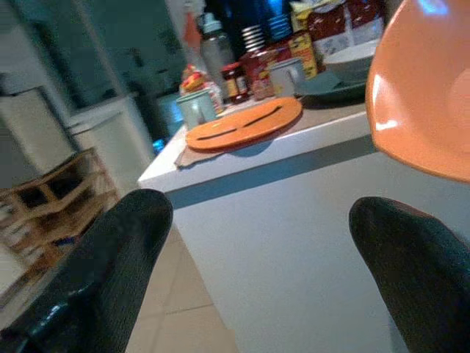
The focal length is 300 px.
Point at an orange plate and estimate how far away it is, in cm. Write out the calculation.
Location: (244, 126)
Endpoints: (188, 145), (301, 107)
Size in the image = sqrt((301 - 188)**2 + (145 - 107)**2) = 119 px
Real size ~ 20.2 cm
Distance from the camera = focal length * real size / size in the image = 300 * 20.2 / 119 = 50.9 cm
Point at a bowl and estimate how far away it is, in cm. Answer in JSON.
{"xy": [356, 62], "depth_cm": 45.2}
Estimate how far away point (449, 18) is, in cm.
24.2
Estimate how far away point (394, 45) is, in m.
0.251
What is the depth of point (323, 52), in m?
0.709
